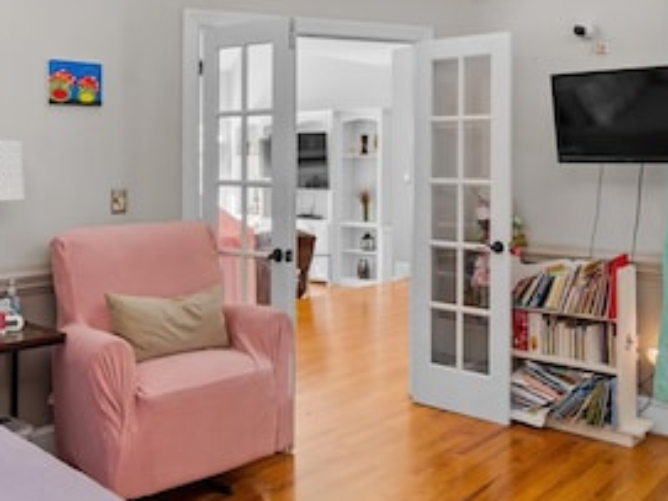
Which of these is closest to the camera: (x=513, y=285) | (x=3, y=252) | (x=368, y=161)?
(x=3, y=252)

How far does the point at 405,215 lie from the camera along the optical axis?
26.6ft

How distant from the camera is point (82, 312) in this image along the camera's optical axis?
3.23 metres

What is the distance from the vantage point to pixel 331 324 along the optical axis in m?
6.23

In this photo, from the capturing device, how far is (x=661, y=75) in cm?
325

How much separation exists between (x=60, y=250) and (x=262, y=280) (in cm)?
94

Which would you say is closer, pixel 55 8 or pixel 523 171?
pixel 55 8

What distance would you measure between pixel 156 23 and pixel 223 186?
843 mm

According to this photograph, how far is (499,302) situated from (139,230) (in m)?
1.77

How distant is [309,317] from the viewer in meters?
6.57

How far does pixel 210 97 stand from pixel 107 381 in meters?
1.55

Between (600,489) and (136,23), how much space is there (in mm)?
2914

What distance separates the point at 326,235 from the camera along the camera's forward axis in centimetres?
835

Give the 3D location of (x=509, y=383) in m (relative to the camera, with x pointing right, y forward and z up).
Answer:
(0.89, 3.84, -0.66)

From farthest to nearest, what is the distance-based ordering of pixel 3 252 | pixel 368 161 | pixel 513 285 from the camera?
pixel 368 161 > pixel 513 285 > pixel 3 252

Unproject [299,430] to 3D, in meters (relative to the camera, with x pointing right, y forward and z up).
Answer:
(-0.15, 3.84, -0.87)

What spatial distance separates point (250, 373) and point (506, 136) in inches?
66.3

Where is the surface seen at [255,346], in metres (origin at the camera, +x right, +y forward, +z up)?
(-0.32, 3.30, -0.39)

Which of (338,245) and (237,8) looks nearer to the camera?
(237,8)

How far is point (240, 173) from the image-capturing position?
12.4 feet

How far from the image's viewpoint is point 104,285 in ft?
10.8

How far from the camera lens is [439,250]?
13.5 ft
